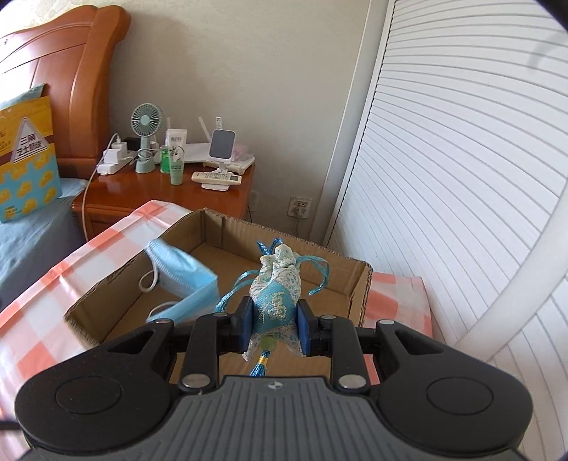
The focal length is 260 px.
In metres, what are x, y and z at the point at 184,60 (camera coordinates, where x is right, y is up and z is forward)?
(-0.309, 0.622, 0.699)

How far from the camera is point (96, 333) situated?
228mm

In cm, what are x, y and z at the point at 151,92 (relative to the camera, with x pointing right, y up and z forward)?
(-44.3, 53.9, 75.8)

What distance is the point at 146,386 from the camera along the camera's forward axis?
0.165 feet

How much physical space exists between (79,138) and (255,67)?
24.70 inches

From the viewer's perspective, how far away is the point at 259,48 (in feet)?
2.269

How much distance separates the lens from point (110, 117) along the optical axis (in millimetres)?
791

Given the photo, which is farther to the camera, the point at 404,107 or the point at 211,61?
the point at 211,61

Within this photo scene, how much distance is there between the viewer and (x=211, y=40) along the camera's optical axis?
0.665 meters

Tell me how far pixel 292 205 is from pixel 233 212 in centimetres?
46.8

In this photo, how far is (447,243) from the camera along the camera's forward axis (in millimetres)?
371

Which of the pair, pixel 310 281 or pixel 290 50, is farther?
pixel 290 50

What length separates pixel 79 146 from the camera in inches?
25.39

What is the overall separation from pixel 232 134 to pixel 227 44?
367mm

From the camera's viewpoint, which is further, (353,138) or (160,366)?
(353,138)

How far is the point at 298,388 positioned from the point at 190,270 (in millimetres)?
237

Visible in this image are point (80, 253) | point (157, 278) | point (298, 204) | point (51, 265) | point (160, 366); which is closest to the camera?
point (160, 366)

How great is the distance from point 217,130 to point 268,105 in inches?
10.46

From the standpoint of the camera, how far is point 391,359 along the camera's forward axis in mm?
68

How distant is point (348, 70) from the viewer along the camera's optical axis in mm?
729

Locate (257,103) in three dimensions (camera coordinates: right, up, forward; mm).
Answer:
(-60, 479, 812)

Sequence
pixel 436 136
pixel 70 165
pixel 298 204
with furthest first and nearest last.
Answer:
pixel 298 204 → pixel 70 165 → pixel 436 136

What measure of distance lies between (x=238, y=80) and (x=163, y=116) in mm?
298
